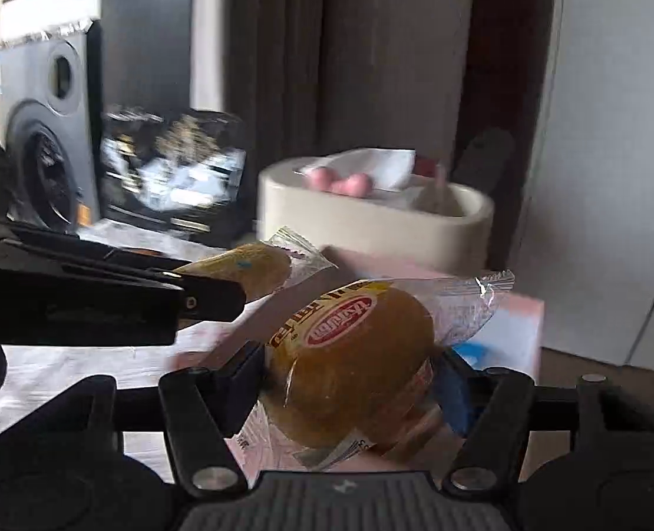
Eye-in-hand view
the spot at pixel (380, 36)-the spot at pixel (297, 211) closer to camera = the spot at pixel (297, 211)
the spot at pixel (616, 112)-the spot at pixel (208, 251) closer to camera = the spot at pixel (208, 251)
the spot at pixel (477, 77)-the spot at pixel (293, 347) closer to camera = the spot at pixel (293, 347)
the spot at pixel (550, 368) z distance from camera = 110.3 cm
straight-line distance the spot at pixel (297, 211) to the spot at pixel (208, 251) = 13.0 cm
